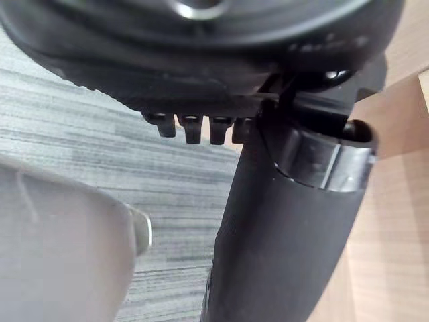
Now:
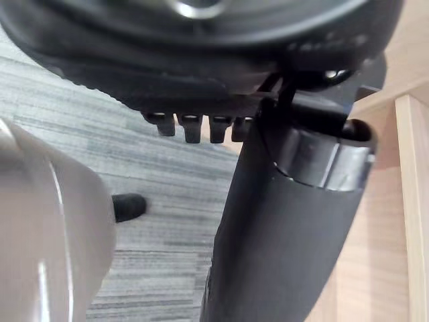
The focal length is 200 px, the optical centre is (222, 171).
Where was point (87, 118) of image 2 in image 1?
[70, 125]
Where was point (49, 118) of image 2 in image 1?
[25, 127]
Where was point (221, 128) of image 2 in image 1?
on the gripper
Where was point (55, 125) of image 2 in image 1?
[33, 135]
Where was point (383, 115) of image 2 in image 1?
[403, 97]
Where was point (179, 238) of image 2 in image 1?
[183, 252]
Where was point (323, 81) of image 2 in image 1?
on the gripper
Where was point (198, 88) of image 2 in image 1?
on the gripper
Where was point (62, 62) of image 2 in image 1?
on the gripper
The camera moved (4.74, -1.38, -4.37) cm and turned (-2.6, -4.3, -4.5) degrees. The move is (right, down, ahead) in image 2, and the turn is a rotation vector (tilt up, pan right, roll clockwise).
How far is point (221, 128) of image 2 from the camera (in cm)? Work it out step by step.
Same point in image 1: it moves with the camera, so can't triangulate
Depth by eye: about 12.0 cm
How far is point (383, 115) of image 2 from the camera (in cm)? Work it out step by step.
Same point in image 1: (403, 97)
Lens distortion: small
Corrected for the turn = (403, 97) rotated by (2.6, 4.3, 4.5) degrees = (442, 97)
Shift in x = 442 - 383 = 59 px
Pixels from centre = 442 - 222 = 220 px
Depth = (focal length * move right - pixels from centre * move ahead) / shift = (200 * 4.74 - 220 * (-4.37)) / 59 = (948 - (-961.4)) / 59 = 1909.4 / 59 = 32.4 cm
